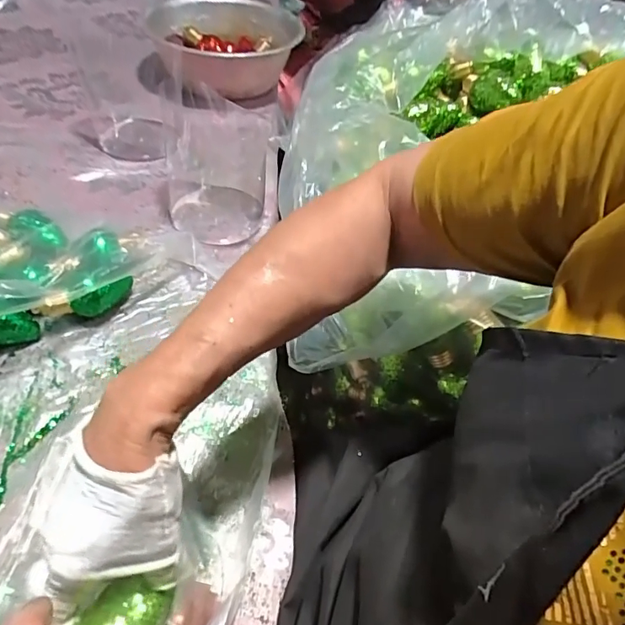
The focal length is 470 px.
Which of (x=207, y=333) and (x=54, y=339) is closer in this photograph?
(x=207, y=333)

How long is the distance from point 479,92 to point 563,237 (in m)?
0.500

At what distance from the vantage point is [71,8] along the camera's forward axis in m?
1.119

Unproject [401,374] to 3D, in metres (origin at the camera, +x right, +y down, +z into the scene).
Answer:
(0.087, 0.061, 0.466)

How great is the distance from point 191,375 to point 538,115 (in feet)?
0.681

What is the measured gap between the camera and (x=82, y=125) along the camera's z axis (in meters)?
0.757

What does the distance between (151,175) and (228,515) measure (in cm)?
51.0

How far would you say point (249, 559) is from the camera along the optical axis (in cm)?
36.4

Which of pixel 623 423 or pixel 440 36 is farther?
pixel 440 36

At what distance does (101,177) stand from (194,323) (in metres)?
0.531

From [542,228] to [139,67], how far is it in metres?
0.884

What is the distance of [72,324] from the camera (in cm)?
50.3

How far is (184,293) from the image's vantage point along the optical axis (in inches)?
21.74

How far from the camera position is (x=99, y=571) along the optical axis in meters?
0.237

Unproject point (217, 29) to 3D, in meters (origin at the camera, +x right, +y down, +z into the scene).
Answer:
(-0.194, -0.576, 0.979)

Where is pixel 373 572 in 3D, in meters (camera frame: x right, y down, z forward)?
(0.032, 0.136, 0.244)

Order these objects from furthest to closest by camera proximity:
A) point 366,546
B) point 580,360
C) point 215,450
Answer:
point 215,450 > point 366,546 > point 580,360

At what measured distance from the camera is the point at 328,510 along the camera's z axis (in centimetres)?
36.8

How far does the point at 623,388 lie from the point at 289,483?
1.053ft

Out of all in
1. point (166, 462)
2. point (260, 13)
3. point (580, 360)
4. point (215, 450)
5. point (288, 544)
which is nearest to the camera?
point (580, 360)

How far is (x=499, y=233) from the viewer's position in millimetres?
233

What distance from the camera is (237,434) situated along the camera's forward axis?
1.446ft

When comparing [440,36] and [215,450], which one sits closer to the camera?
[215,450]
